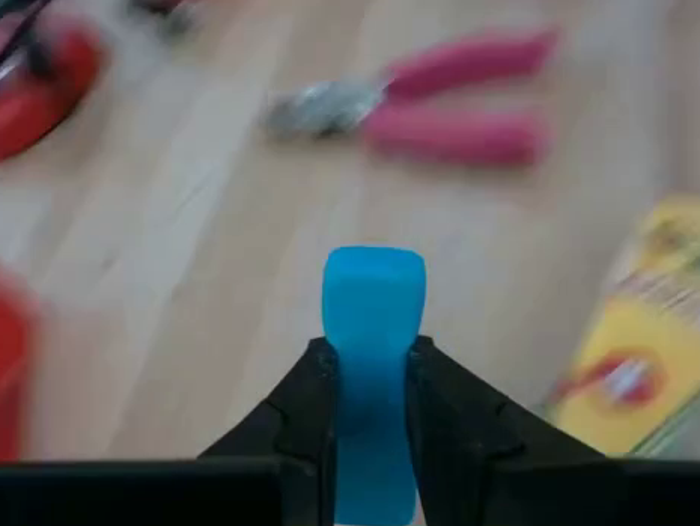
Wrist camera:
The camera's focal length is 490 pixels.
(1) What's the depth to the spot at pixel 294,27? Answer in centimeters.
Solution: It's roughly 31.2 centimeters from the lens.
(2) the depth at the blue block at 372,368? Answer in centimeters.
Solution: Roughly 9.7 centimeters.
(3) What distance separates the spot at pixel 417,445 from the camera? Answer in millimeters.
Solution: It's about 86 millimeters away.
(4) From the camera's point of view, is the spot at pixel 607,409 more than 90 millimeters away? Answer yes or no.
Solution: yes
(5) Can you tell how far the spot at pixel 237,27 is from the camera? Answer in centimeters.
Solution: Around 33.2 centimeters.
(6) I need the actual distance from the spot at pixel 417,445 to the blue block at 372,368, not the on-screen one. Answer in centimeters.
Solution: Best guess: 1.7 centimeters.
